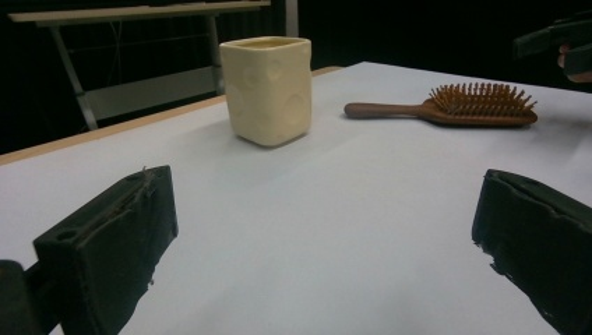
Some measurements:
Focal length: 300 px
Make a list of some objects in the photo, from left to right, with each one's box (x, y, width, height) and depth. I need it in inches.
- white folding table: [0, 63, 592, 272]; 9.2 in
- cream ceramic cup: [219, 36, 92, 111]; 12.1 in
- brown wooden hairbrush: [345, 82, 193, 45]; 15.1 in

